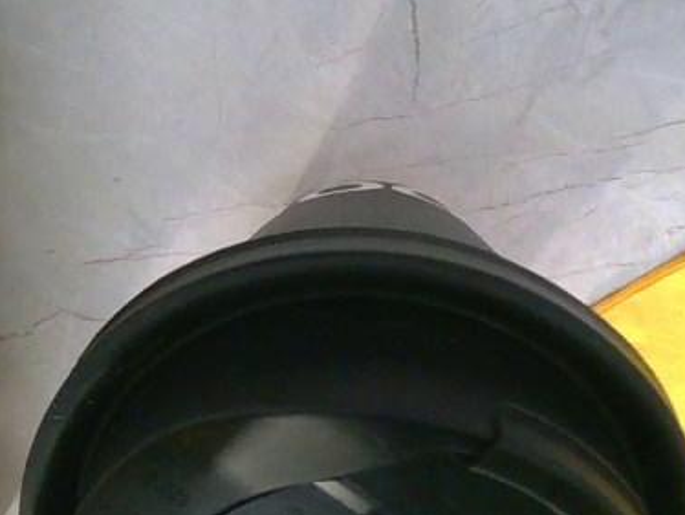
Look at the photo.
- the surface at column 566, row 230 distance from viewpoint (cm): 18.7
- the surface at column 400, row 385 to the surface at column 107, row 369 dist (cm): 3.7
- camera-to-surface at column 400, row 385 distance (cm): 7.2
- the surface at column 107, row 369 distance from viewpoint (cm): 8.6
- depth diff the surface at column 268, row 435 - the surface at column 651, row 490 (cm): -2.1
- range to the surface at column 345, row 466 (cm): 6.8
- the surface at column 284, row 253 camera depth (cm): 8.4
